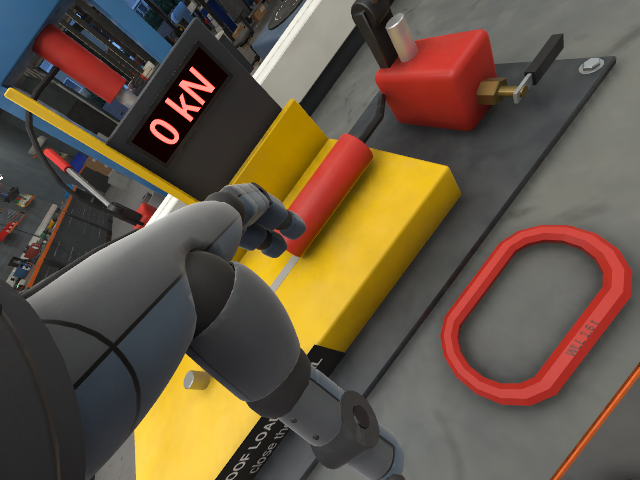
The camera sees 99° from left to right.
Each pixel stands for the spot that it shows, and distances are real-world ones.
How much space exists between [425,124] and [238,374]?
448 millimetres

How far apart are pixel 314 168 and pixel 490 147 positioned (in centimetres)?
25.6

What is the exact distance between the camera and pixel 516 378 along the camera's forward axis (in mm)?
248

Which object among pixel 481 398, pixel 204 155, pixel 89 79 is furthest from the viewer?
pixel 89 79

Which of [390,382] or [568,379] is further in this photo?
[390,382]

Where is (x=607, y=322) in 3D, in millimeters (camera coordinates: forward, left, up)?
(219, -231, -66)

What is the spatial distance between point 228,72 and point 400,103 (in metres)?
0.253

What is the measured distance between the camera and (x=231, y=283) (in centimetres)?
7.3

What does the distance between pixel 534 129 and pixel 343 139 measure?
0.744ft

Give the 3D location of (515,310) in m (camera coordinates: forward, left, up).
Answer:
(0.270, -0.194, -0.070)

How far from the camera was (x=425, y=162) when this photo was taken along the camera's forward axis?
327 mm

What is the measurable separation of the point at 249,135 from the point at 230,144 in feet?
0.109

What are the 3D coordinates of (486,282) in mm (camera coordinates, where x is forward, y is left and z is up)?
(283, -173, -44)

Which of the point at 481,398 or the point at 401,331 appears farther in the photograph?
the point at 401,331

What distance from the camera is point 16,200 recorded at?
19.129 ft

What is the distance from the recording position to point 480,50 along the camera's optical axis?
1.025 ft

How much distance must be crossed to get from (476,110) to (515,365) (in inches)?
11.89

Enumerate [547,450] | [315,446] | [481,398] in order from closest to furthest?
1. [315,446]
2. [547,450]
3. [481,398]

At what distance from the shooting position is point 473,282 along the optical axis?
0.289m

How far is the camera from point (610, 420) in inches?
30.27

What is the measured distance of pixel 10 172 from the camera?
685.8cm

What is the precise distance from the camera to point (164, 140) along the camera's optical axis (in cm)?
36.9

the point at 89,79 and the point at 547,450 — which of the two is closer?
the point at 547,450
